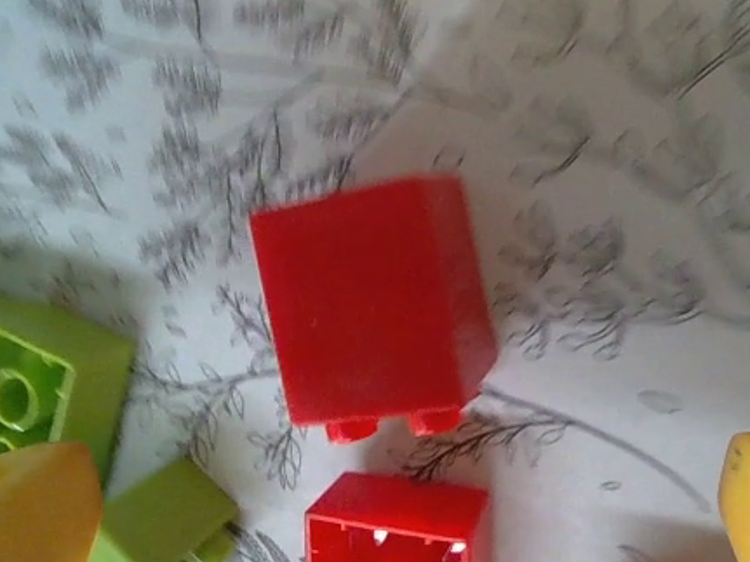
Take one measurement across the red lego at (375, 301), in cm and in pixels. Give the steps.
Physical size ≈ 3.8 cm
Endpoints: (352, 189), (400, 417)
Apparent size = √((400 - 352)² + (417 - 189)²) = 233 px
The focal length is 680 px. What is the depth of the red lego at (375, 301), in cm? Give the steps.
Depth = focal length · physical size / apparent size = 680 · 3.8 / 233 = 11.1 cm
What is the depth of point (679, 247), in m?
0.126
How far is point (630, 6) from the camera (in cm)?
12.6
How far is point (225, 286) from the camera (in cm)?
15.6
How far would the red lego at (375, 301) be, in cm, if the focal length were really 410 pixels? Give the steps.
Depth = focal length · physical size / apparent size = 410 · 3.8 / 233 = 6.7 cm
